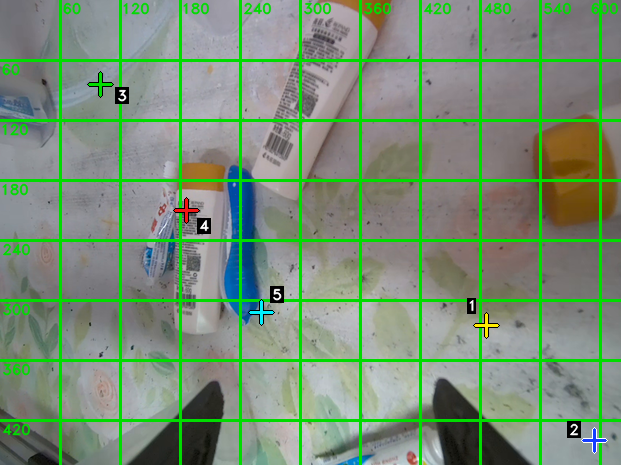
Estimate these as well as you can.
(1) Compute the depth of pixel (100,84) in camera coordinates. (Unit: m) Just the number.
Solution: 0.281
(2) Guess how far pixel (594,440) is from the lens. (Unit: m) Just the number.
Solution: 0.117
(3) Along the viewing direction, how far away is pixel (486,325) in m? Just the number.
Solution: 0.136
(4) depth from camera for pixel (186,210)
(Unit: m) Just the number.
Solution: 0.200
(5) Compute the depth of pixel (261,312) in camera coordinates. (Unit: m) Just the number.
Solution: 0.202
